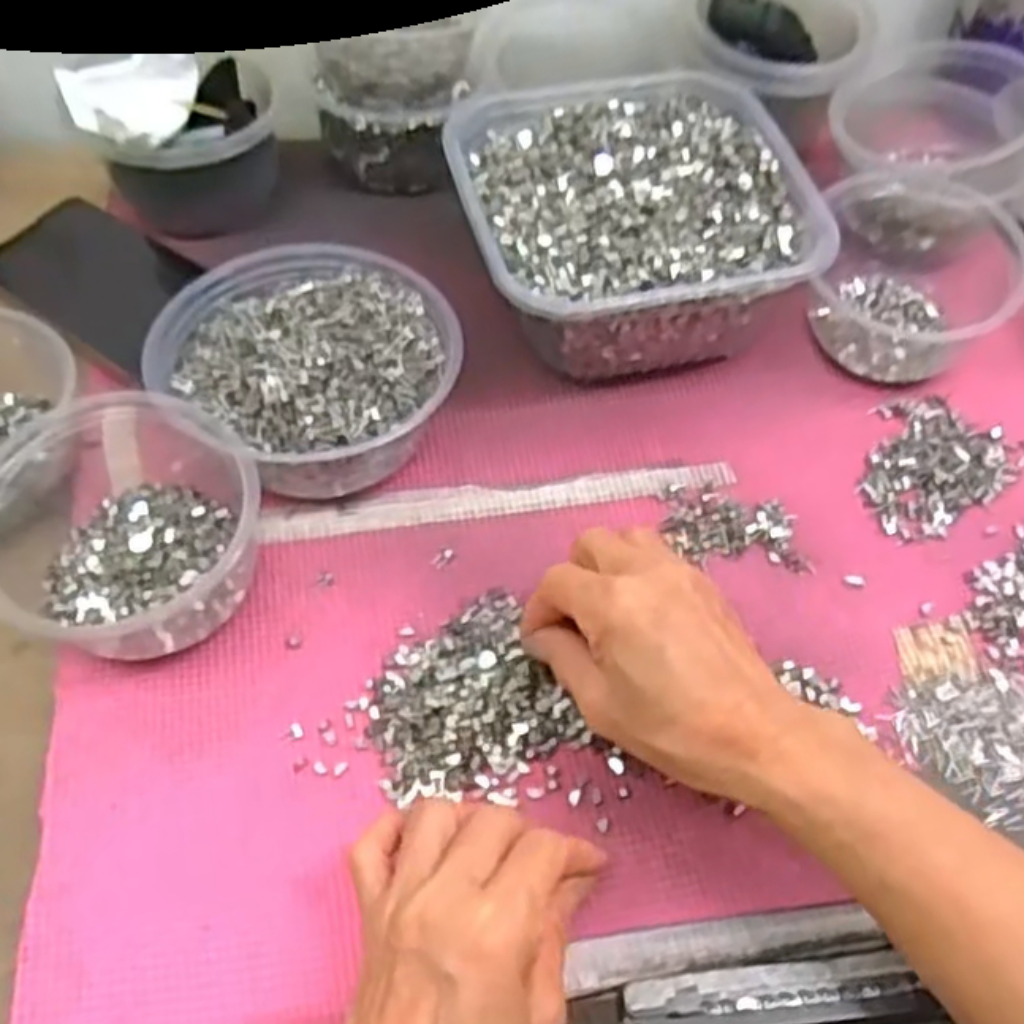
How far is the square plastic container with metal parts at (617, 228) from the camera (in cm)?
53.9
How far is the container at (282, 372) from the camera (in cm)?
48.2
